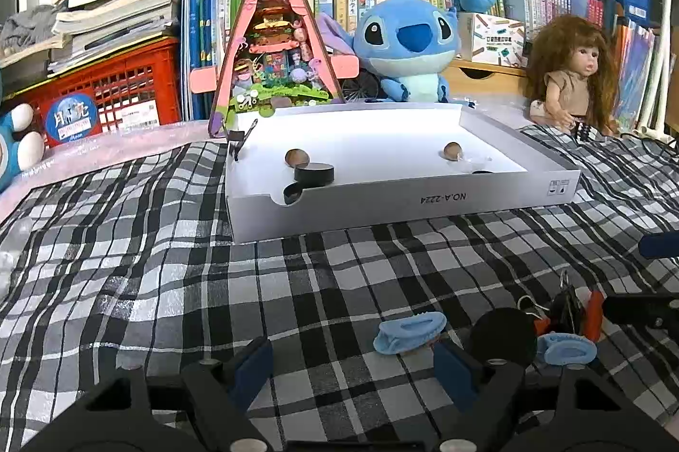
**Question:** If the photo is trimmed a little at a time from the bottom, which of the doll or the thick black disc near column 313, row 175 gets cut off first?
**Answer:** the thick black disc

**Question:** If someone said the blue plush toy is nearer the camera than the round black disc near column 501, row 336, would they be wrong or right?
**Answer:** wrong

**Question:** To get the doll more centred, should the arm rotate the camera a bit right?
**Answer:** yes

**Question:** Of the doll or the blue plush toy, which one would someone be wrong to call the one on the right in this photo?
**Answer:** the blue plush toy

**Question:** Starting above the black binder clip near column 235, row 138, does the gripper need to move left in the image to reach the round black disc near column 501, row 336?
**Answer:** no

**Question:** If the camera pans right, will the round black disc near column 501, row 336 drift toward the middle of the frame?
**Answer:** yes

